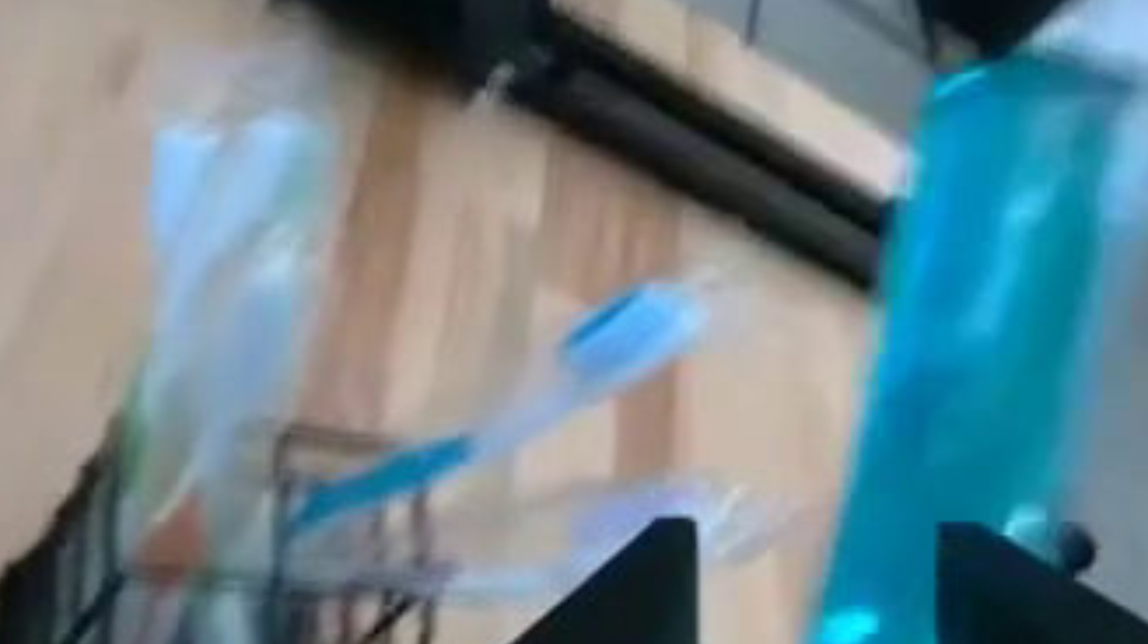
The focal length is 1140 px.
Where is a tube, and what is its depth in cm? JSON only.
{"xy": [971, 421], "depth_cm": 10.9}
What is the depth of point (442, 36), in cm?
52.4
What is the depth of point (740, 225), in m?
0.634
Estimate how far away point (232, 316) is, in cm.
18.7
